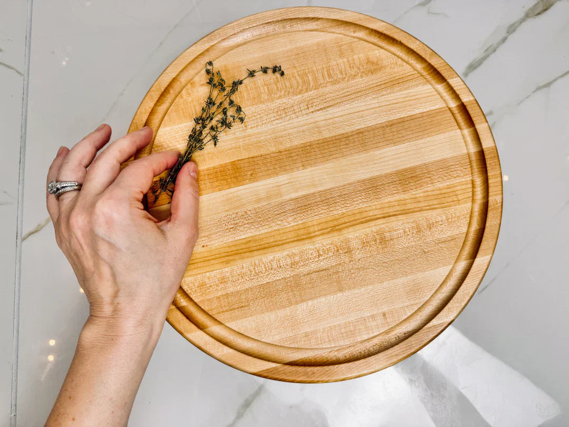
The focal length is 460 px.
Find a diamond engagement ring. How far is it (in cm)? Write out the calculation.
Position in the image: (62, 187)
Edges: (47, 189), (80, 184)
Apparent span = sqrt((80 - 47)^2 + (189 - 184)^2) = 33 px
Real span ≈ 2.5 cm
Depth = focal length * real span / apparent span = 460 * 2.5 / 33 = 34.8 cm
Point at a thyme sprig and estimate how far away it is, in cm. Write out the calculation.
Position in the image: (212, 119)
Edges: (154, 201), (260, 66)
Apparent span = sqrt((260 - 154)^2 + (201 - 66)^2) = 172 px
Real span ≈ 13.0 cm
Depth = focal length * real span / apparent span = 460 * 13.0 / 172 = 34.8 cm
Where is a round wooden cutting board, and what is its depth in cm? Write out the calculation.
Position in the image: (329, 195)
Edges: (318, 7), (335, 380)
Apparent span = sqrt((335 - 318)^2 + (380 - 7)^2) = 373 px
Real span ≈ 27.9 cm
Depth = focal length * real span / apparent span = 460 * 27.9 / 373 = 34.4 cm
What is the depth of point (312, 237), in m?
0.341
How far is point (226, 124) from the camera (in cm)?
34.1
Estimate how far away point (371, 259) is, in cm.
33.9
